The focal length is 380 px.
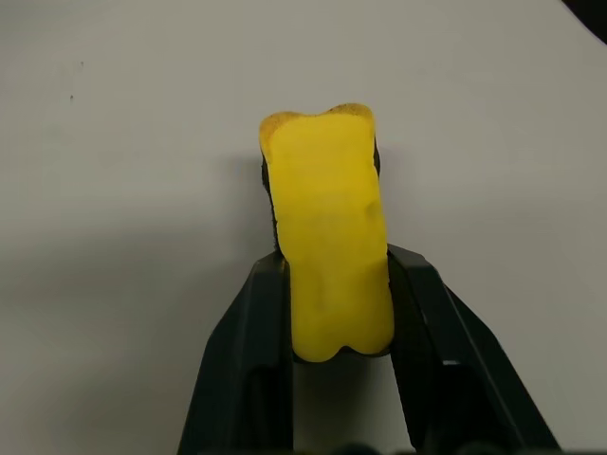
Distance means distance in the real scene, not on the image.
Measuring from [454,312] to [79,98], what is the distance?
14.9cm

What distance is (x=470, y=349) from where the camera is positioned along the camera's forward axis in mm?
63

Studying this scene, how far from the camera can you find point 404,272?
3.16 inches

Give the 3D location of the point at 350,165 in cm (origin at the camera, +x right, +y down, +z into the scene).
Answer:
(1.3, -1.6, 9.7)

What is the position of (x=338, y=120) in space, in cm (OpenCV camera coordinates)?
(1.1, -3.0, 10.4)

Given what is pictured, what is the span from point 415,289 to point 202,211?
2.92 inches

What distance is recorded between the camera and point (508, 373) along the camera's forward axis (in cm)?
6.1

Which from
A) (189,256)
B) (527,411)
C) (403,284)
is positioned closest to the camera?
(527,411)

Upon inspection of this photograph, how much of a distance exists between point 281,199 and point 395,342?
0.04 m

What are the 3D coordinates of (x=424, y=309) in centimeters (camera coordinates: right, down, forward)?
(2.3, 1.5, 6.9)

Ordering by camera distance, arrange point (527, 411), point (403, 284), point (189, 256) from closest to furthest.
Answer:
point (527, 411) < point (403, 284) < point (189, 256)

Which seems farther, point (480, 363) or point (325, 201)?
point (325, 201)

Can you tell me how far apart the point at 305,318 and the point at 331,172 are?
3.7 centimetres

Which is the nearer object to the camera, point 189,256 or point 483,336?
point 483,336

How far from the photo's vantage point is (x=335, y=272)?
0.09 metres

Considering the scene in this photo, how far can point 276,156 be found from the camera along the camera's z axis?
100 mm

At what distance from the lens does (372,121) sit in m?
0.11

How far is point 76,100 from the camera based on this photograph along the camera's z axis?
0.461ft

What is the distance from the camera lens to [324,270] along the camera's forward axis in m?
0.09

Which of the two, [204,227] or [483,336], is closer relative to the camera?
[483,336]

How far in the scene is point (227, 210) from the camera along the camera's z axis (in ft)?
0.40

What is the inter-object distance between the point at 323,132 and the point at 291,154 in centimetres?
1.1
